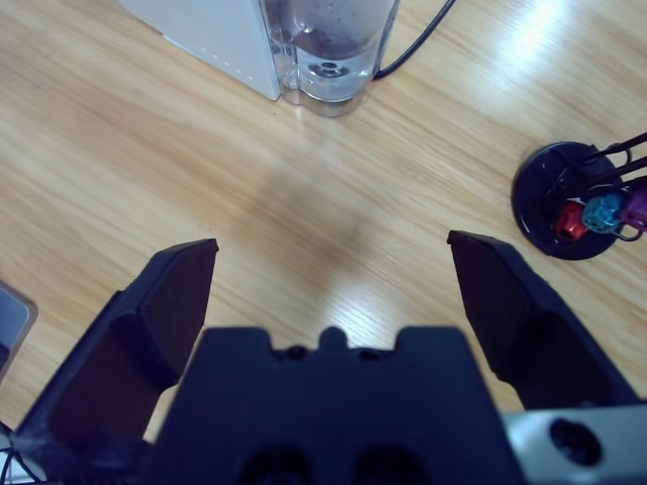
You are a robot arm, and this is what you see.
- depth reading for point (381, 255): 27 centimetres
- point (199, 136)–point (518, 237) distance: 31 centimetres
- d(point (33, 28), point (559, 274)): 56 centimetres
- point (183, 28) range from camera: 24 centimetres
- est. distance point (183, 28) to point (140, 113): 8 centimetres
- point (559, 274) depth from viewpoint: 28 centimetres
